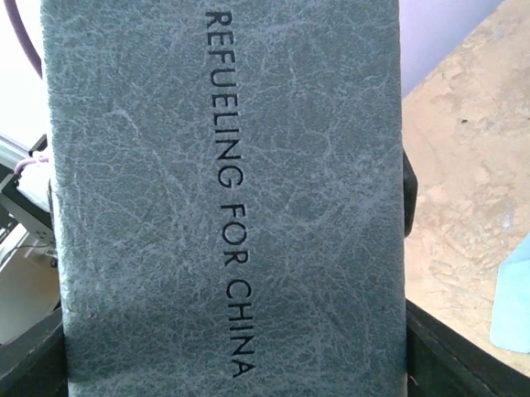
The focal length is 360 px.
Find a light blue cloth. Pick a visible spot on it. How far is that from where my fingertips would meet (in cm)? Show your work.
Where the fingertips would meet: pixel (243, 308), depth ≈ 9.6 cm
Light blue cloth: pixel (512, 317), depth ≈ 29.9 cm
Ahead = object depth - fingertip depth = 29.9 - 9.6 = 20.3 cm
Right of the fingertips ≈ 22.8 cm
Down from the fingertips ≈ 8.0 cm
Straight-line distance = √(ahead² + right² + down²) = √(20.3² + 22.8² + 8.0²) = 31.6 cm
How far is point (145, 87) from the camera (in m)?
0.067
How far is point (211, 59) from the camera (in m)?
0.067
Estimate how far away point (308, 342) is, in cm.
7.0
